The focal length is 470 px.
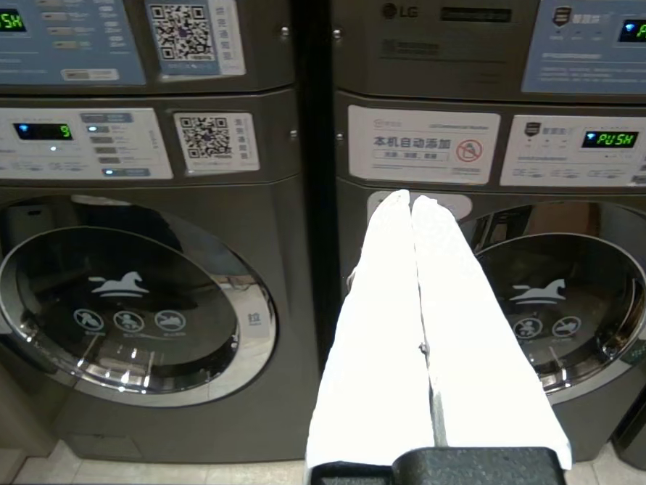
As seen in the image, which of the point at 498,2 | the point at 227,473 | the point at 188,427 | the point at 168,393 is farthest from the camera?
the point at 227,473

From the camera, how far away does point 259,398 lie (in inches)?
40.98

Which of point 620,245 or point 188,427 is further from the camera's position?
point 188,427

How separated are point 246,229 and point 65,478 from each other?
3.024ft

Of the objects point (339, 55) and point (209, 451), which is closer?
point (339, 55)

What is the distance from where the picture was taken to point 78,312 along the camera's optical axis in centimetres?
90.4

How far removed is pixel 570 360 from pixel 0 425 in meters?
1.290

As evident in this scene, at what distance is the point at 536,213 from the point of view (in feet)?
2.201

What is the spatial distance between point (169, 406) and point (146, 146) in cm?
62.3

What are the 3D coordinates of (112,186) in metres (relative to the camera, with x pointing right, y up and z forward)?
(-0.289, 0.077, 0.692)

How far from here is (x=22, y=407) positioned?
1175 mm

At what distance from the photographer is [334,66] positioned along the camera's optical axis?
58.9 cm

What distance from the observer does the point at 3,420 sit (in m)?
1.181

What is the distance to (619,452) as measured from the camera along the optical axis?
1.147 m

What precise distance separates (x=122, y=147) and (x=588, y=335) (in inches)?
32.72

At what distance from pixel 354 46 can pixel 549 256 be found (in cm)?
45.1

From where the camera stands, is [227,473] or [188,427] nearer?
[188,427]

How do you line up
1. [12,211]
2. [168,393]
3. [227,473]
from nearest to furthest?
[12,211] < [168,393] < [227,473]

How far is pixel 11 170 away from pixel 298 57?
0.421 metres

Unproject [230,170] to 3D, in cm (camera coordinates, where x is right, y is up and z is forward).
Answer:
(-12.5, 9.8, 67.3)

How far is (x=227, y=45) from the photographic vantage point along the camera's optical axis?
563mm

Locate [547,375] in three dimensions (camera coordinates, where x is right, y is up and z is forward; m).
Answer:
(0.449, -0.267, 0.918)

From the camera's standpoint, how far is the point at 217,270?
0.804m
